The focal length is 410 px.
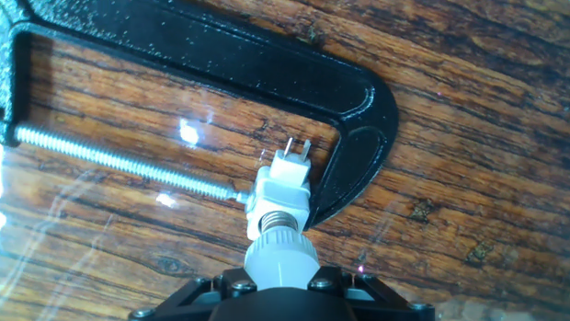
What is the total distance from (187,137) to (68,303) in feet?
0.808

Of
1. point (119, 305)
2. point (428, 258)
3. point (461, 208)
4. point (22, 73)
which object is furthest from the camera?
point (119, 305)

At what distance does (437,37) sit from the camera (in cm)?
27.3

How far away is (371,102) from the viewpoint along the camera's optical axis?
0.931 feet

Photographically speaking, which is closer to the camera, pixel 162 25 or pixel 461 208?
pixel 162 25

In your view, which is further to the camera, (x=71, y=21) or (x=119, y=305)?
(x=119, y=305)

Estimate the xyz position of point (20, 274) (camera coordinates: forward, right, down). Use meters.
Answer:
(0.408, -0.256, 0.111)

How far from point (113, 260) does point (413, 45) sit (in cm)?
32.2

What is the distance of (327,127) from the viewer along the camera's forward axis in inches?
12.25

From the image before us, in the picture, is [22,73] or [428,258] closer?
[22,73]

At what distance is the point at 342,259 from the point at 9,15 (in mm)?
315

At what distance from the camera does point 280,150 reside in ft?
1.052

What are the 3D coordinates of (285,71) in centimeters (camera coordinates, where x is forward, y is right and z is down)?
(27.4, 0.0, -5.9)

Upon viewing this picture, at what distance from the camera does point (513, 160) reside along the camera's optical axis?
0.322 metres

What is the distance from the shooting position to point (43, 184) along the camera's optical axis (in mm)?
347

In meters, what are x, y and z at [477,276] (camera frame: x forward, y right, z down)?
(0.394, 0.183, 0.110)

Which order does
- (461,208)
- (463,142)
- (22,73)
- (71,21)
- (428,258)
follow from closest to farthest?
1. (71,21)
2. (22,73)
3. (463,142)
4. (461,208)
5. (428,258)

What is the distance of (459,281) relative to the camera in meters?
0.398

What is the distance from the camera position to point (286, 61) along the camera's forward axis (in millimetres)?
271

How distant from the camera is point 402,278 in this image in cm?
39.8

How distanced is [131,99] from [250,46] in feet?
0.329

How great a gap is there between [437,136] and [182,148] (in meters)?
0.195

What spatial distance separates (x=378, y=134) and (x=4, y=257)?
36.2cm
